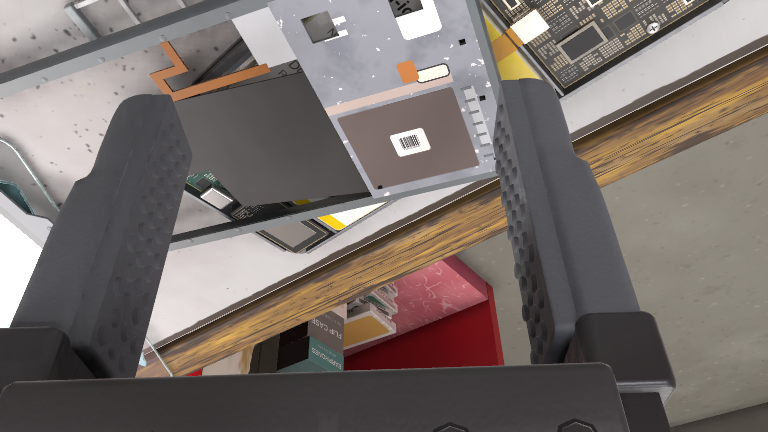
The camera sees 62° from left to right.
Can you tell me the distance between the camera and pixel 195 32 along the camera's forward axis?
164mm

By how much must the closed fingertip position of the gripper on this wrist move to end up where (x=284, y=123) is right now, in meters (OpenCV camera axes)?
(-0.018, -0.005, 0.043)

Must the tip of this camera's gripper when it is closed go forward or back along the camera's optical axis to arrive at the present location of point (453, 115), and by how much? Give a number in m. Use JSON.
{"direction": "forward", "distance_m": 0.039}

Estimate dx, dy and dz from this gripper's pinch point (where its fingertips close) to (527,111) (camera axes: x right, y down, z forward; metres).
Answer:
(0.035, 0.001, -0.015)

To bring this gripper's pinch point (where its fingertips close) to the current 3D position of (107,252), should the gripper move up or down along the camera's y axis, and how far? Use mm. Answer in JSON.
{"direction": "down", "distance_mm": 25}

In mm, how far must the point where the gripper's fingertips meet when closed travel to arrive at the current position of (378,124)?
43

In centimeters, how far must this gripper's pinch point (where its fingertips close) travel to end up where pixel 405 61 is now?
3.6

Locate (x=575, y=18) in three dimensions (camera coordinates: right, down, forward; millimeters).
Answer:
(48, -49, 158)

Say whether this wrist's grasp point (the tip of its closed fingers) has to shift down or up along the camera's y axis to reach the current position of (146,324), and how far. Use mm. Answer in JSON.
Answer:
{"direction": "down", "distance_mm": 38}

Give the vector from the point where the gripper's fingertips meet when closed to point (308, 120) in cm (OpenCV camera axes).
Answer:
(-1.1, -0.6, 4.2)

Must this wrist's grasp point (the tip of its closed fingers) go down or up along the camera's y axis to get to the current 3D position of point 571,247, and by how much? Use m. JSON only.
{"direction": "down", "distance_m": 0.024}

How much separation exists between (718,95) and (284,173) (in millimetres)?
126

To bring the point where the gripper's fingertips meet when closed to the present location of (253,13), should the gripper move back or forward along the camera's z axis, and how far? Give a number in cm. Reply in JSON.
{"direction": "forward", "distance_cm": 1.9}

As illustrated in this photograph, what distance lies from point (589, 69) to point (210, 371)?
0.622m

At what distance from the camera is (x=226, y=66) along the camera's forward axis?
0.169 metres

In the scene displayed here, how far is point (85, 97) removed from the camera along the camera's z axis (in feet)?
0.589

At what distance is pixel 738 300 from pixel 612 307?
5.582ft

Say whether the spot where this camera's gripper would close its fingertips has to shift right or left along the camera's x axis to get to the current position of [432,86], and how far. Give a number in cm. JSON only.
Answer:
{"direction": "right", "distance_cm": 2.1}

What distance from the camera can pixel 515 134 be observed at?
0.364 feet

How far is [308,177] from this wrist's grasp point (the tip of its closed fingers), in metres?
0.060
